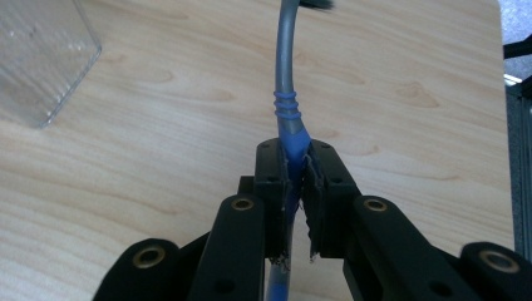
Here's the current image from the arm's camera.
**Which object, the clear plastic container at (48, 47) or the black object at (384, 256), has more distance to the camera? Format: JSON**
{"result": "clear plastic container"}

